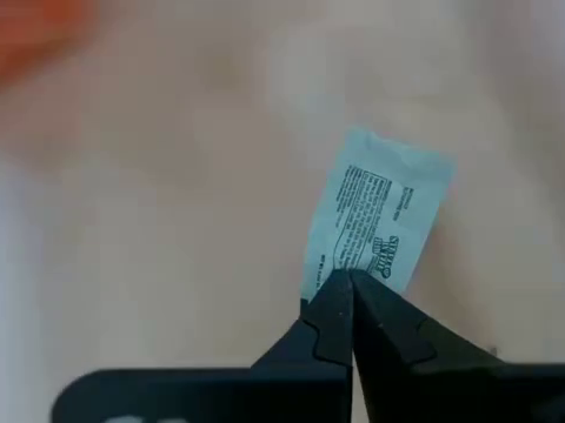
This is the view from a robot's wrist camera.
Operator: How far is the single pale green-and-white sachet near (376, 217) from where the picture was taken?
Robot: 10.9 cm
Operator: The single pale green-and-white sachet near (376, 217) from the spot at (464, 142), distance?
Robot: 5.1 cm
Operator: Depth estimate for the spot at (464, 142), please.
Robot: 13.1 cm
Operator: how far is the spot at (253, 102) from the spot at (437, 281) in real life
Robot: 9.9 cm
